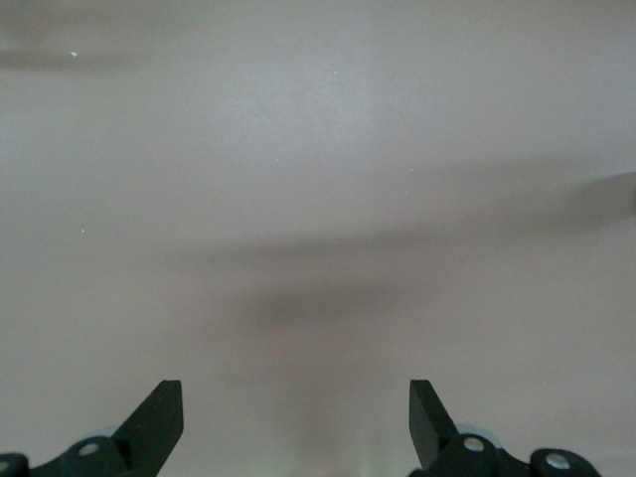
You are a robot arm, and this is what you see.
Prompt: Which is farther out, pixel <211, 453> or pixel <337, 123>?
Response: pixel <211, 453>

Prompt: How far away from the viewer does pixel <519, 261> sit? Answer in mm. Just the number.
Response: 591

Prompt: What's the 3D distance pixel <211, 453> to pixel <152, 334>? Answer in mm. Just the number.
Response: 240

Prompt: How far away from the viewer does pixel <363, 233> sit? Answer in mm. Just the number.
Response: 576

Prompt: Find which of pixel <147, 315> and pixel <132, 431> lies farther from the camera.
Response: pixel <147, 315>

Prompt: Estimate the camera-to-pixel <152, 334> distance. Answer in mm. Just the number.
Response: 607

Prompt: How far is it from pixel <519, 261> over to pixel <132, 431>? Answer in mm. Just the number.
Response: 597

